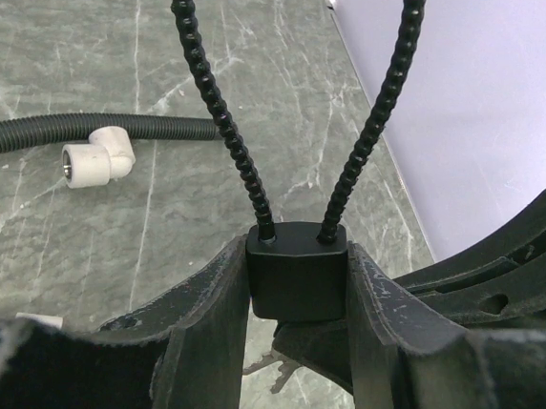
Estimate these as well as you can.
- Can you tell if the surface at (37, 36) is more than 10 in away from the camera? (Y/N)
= Y
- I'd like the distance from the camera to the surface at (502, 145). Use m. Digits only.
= 0.574
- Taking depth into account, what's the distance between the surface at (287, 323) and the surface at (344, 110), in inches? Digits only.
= 21.4
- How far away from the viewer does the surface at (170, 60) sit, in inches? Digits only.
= 19.8
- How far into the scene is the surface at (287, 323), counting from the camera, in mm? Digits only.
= 156
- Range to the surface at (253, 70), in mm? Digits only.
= 573
